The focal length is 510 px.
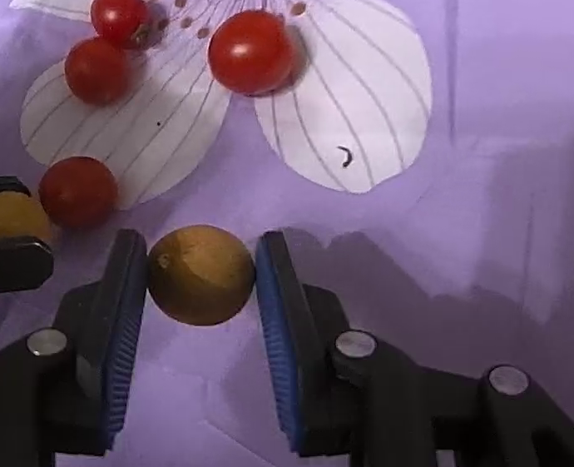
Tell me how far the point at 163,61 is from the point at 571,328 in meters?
0.184

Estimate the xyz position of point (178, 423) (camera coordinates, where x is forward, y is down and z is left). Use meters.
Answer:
(0.143, 0.058, 0.030)

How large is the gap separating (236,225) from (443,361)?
0.080 m

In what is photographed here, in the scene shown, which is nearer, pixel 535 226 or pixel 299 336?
pixel 299 336

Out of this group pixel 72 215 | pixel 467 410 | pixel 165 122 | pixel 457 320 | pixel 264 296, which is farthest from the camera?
pixel 165 122

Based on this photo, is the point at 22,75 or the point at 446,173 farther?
the point at 22,75

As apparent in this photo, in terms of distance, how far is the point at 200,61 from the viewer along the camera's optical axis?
199 mm

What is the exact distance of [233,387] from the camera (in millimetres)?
146

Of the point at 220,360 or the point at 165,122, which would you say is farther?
the point at 165,122

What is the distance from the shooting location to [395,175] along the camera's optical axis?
0.157 m

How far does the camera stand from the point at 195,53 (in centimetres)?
20.0

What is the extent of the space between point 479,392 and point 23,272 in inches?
4.87

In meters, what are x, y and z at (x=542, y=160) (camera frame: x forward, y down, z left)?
(0.135, -0.017, -0.075)

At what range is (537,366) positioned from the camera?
11.8 centimetres

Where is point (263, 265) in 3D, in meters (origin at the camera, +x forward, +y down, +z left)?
(0.118, 0.007, 0.005)

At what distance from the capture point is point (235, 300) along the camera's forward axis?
12.7cm

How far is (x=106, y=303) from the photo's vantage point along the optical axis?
9.1 centimetres

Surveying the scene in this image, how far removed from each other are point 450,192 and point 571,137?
0.134 ft

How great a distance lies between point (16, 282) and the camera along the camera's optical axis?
0.446 feet

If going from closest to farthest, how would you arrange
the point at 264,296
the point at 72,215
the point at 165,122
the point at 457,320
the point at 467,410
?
the point at 467,410
the point at 264,296
the point at 457,320
the point at 72,215
the point at 165,122

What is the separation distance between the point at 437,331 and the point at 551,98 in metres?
0.077

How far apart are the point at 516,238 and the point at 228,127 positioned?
109mm

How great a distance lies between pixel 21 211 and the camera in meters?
0.145
